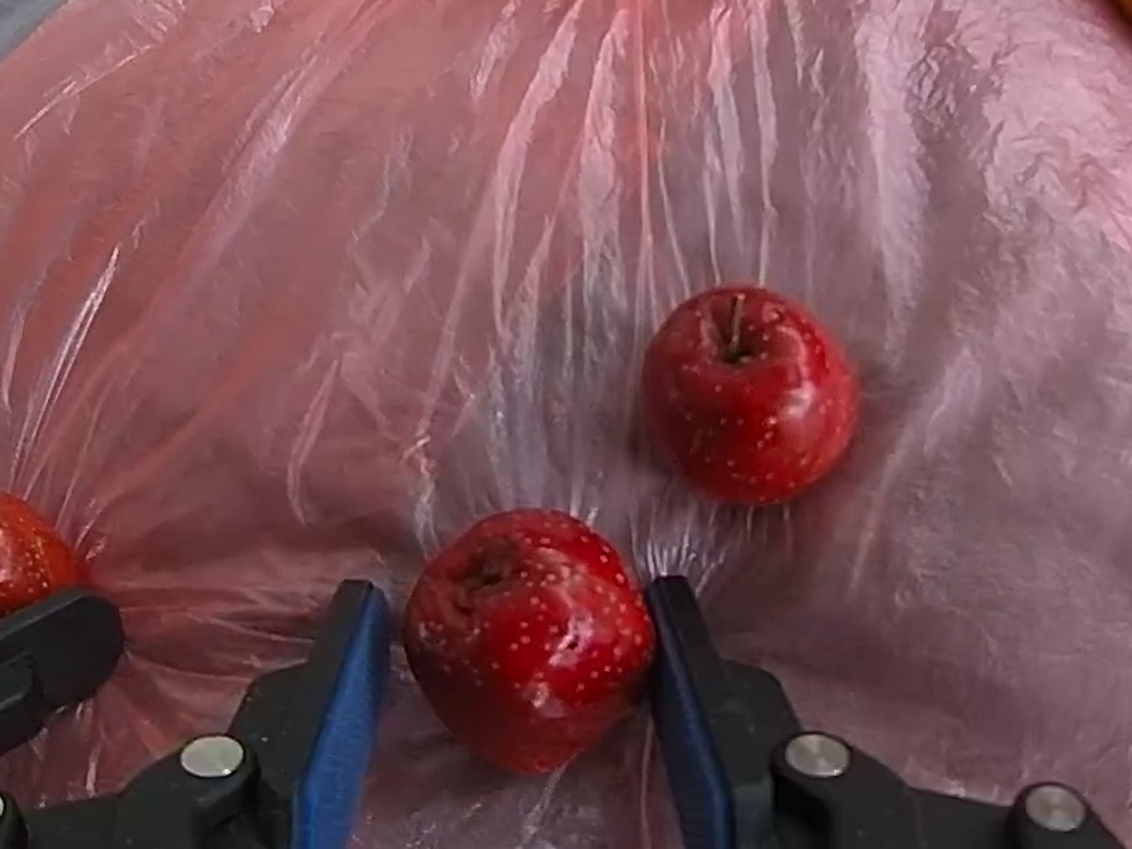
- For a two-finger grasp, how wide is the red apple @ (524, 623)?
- 3.2 centimeters.
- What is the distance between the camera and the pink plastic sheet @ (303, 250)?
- 15.2 centimeters.
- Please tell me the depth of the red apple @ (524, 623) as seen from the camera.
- 9.6 centimeters.
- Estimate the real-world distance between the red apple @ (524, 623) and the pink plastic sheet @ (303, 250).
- 8.8 centimeters.
